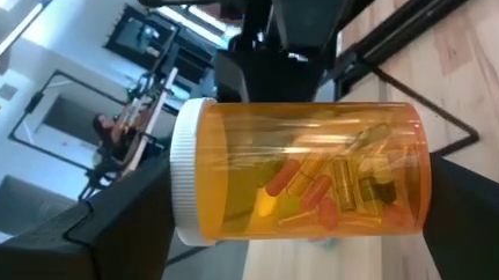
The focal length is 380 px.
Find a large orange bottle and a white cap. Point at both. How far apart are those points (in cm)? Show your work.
Large orange bottle: pixel (292, 170), depth ≈ 9.2 cm
White cap: pixel (189, 115), depth ≈ 9.8 cm
Offset across the image ≈ 3.0 cm
Depth offset = 9.8 - 9.2 = 0.6 cm
Distance = √(offset across the image² + depth offset²) = √(3.0² + 0.6²) = 3.1 cm
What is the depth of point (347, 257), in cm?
27.9
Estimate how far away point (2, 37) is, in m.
4.064
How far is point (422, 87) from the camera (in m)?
0.518
